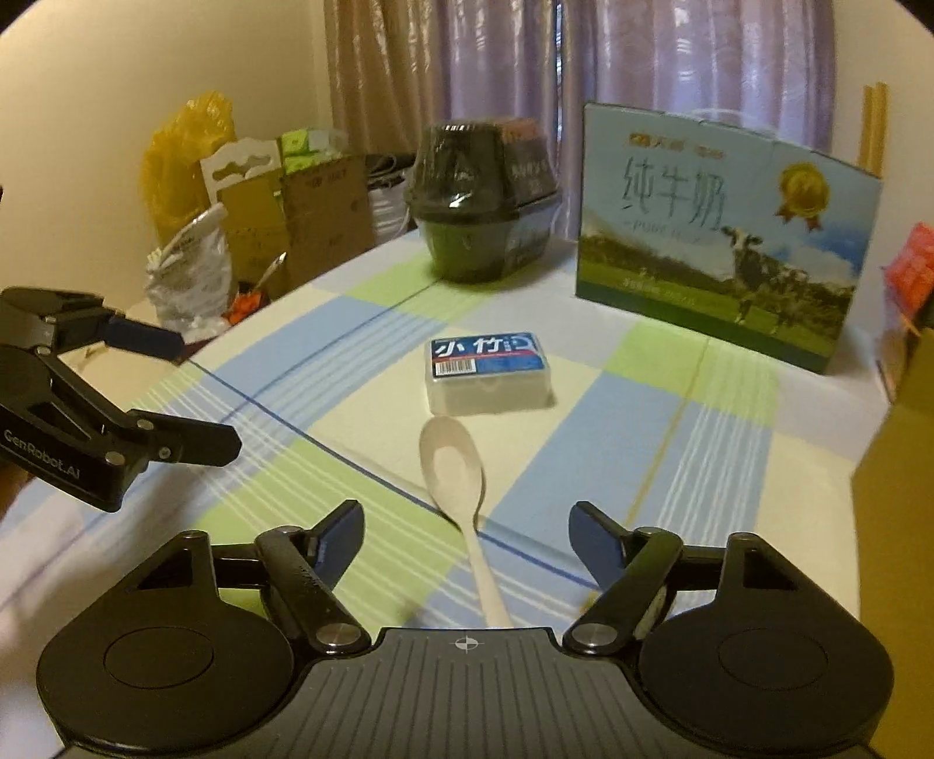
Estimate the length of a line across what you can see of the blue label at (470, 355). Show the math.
Physical span: about 7.7 cm
Endpoints: (432, 358), (540, 350)
Span in pixels = sqrt((540 - 432)^2 + (358 - 350)^2) = 108 px
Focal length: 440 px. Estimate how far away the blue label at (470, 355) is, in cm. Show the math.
Depth = focal length * physical span / span in pixels = 440 * 7.7 / 108 = 31.4 cm
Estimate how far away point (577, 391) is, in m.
0.32
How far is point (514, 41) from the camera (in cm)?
102.7
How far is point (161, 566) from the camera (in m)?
0.07
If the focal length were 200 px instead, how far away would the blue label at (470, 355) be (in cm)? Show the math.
Depth = focal length * physical span / span in pixels = 200 * 7.7 / 108 = 14.3 cm
